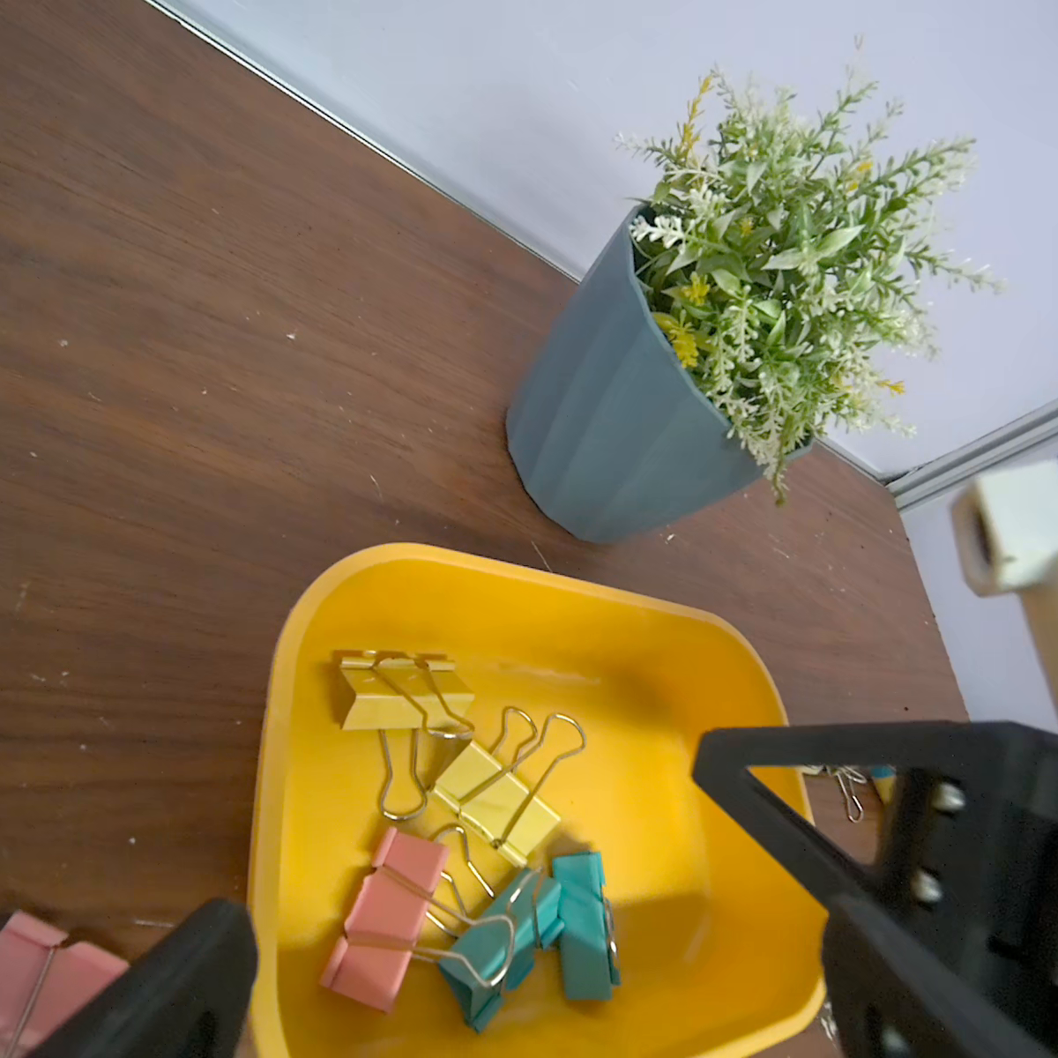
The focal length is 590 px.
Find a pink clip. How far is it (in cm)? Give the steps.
Pixel: (384, 923)
Edge pixels: (354, 903), (420, 931)
Apparent size = sqrt((420 - 354)**2 + (931 - 903)**2) = 72 px
Real size ~ 2.5 cm
Distance = focal length * real size / apparent size = 590 * 2.5 / 72 = 20.5 cm
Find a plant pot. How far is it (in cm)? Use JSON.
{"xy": [626, 453], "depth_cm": 28.1}
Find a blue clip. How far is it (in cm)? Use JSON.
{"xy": [584, 909], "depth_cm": 24.7}
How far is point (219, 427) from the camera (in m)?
0.250
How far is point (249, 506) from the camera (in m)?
0.245
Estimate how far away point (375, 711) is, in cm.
22.7
